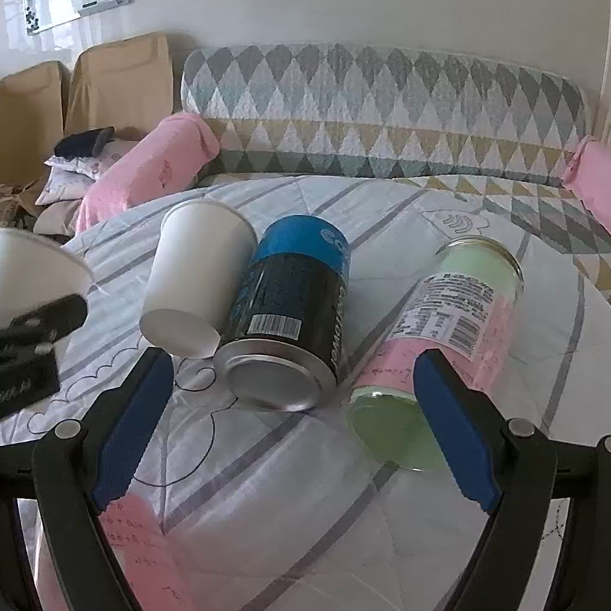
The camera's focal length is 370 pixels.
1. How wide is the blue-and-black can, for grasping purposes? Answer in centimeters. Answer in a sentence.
The estimated width of the blue-and-black can is 5.9 centimeters.
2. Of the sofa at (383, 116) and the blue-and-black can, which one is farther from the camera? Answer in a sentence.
Between the blue-and-black can and the sofa, the more distant from the lens is the sofa.
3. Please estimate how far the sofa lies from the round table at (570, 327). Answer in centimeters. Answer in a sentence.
Going straight from the sofa to the round table covers 110.0 centimeters.
